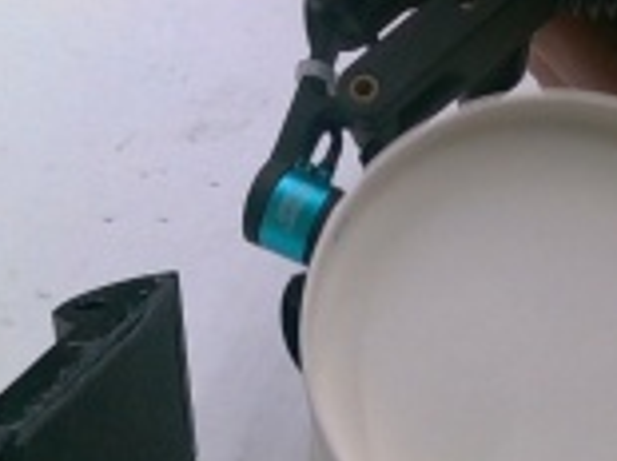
Question: Which is closer to the camera if you compare the point at column 328, row 379 and the point at column 276, row 311?
Answer: the point at column 328, row 379

Question: Which is closer to the camera if you compare the point at column 499, row 196 and the point at column 272, row 196?
Answer: the point at column 499, row 196

Question: Which is closer to the camera if you compare the point at column 575, row 355 and the point at column 17, row 89?
Answer: the point at column 575, row 355

